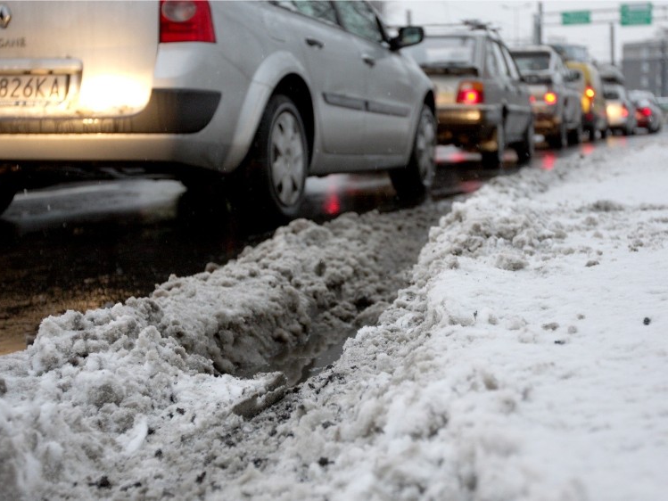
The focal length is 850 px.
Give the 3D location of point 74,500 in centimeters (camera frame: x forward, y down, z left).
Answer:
(181, 53, 55)

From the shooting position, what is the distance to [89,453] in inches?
77.8

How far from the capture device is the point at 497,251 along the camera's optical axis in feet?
11.5

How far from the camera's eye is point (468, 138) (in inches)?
425

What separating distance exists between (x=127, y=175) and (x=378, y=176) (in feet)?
18.7

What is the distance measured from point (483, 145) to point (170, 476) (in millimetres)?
9548

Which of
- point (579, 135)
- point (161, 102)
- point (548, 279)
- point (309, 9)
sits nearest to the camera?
point (548, 279)

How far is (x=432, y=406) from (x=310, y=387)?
828 millimetres

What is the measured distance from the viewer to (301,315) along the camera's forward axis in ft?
11.2

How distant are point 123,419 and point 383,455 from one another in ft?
2.75

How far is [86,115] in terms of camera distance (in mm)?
4366

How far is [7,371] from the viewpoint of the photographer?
7.39ft

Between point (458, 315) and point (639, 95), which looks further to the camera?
point (639, 95)

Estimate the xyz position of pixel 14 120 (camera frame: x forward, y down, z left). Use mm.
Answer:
(4475, -679, 1669)

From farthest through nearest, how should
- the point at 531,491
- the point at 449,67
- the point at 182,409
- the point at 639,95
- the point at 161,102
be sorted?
the point at 639,95
the point at 449,67
the point at 161,102
the point at 182,409
the point at 531,491

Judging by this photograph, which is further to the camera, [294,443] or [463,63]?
[463,63]

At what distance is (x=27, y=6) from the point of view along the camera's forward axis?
14.5 ft

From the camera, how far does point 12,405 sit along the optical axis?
2.02 meters

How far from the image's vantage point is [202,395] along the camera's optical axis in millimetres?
2374

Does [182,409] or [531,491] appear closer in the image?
[531,491]

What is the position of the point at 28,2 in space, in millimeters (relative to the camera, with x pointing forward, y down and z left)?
(4411, -1281, 1572)

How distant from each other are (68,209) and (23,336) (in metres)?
3.65

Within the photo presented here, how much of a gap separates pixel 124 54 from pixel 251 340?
76.0 inches
